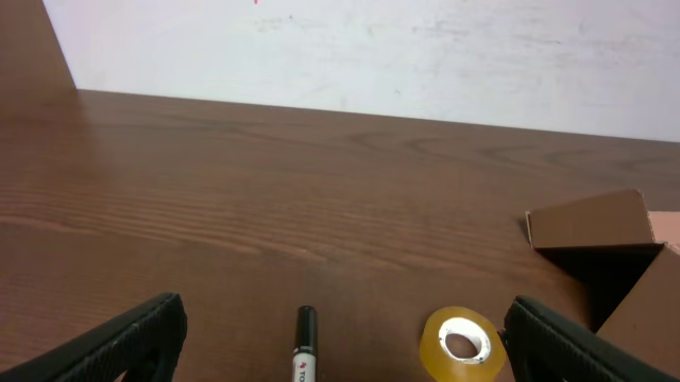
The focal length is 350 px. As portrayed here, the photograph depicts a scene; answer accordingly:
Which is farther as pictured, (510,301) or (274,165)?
(274,165)

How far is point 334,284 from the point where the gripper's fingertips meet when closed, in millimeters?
207

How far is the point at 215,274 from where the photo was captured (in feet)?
0.982

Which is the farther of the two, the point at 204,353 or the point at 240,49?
the point at 240,49

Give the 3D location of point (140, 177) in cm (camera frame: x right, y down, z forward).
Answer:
(-24.4, -1.7, 41.5)

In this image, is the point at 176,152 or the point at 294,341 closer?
the point at 294,341

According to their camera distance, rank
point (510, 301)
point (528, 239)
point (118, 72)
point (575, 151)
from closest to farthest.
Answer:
point (510, 301), point (528, 239), point (575, 151), point (118, 72)

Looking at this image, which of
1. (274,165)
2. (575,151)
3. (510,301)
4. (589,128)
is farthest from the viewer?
(589,128)

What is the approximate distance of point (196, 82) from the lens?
612 millimetres

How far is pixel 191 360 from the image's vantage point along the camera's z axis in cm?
23.7

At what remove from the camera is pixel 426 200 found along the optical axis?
40.4 cm

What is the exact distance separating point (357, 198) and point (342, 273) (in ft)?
0.373

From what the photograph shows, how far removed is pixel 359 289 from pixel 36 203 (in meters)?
0.357

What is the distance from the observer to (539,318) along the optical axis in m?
0.081

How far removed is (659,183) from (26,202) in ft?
2.537

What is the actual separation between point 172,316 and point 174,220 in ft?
0.958

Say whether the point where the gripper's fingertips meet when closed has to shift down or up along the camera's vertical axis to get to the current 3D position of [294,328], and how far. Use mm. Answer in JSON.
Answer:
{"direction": "down", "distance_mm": 70}

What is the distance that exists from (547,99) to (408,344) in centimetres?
48.0

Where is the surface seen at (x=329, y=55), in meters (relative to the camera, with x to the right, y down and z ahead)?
(-0.021, -0.219, 0.553)

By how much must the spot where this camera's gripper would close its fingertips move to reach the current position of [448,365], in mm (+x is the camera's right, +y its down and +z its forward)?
(71, 81, 130)

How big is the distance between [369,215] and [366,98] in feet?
0.918

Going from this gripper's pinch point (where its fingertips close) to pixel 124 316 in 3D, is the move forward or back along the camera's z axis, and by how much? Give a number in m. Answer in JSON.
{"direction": "back", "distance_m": 0.018}

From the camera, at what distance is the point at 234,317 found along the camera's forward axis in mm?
266

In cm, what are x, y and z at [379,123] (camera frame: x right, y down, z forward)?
(6.2, -11.4, 57.4)

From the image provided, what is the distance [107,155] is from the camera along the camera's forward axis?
17.94 inches

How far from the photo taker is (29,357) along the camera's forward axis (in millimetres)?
233

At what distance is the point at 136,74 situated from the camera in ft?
2.029
